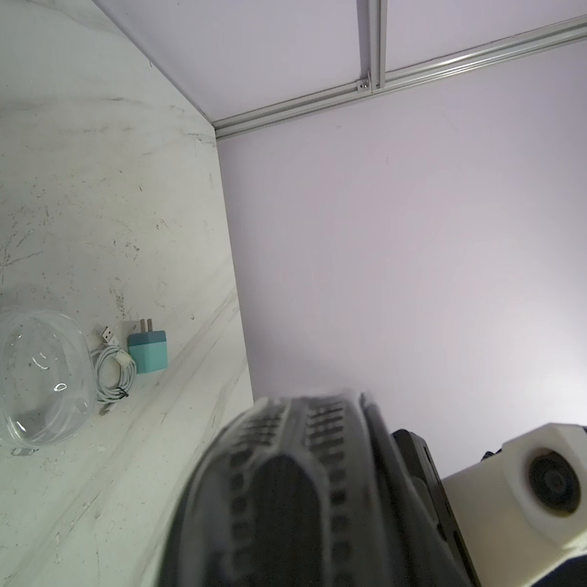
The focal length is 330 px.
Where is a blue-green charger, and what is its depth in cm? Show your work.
Position in the image: (148, 351)
Edges: (144, 319), (150, 372)
Size in the image = √((150 − 144)² + (372 − 319)²) = 53 px
True size ≈ 6.5 cm
Depth = focal length × true size ÷ size in the image = 330 × 6.5 ÷ 53 = 40.5 cm
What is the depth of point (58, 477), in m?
0.298
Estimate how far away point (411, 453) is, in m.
0.179
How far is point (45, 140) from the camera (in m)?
0.338
